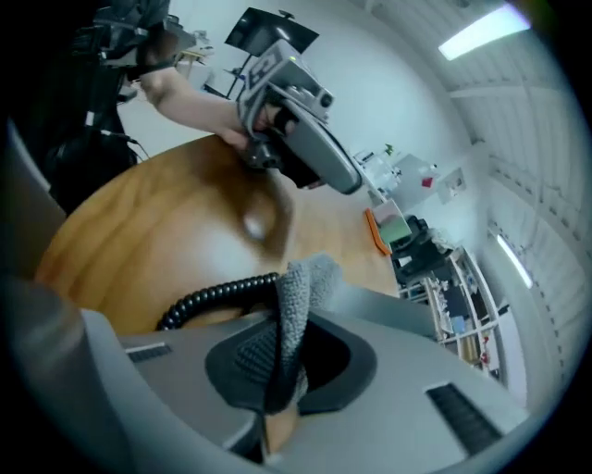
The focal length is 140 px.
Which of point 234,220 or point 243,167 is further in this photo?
point 243,167

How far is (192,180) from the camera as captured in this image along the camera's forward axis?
0.122 metres

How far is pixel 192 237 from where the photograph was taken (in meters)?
0.103

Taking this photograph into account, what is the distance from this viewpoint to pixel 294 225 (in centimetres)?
19.4

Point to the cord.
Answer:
(217, 295)

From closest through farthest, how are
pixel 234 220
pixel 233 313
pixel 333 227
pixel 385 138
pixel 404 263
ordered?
pixel 233 313
pixel 234 220
pixel 333 227
pixel 404 263
pixel 385 138

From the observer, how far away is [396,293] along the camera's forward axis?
1.192 feet

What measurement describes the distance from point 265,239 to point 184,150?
15.0 centimetres

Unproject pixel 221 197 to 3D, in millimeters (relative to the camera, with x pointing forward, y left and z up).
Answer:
(137, 78, 42)

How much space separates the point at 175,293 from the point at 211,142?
0.652 feet

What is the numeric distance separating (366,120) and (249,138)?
98.80 inches

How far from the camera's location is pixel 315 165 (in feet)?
0.409

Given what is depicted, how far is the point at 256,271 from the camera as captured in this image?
12.8cm

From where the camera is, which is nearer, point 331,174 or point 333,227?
point 331,174

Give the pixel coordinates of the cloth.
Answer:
[298, 301]

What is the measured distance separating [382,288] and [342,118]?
249.3 centimetres

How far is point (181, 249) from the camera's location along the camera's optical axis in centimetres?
9.3

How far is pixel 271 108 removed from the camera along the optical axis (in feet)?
0.400

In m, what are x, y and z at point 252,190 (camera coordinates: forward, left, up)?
(0.172, 0.055, 0.060)
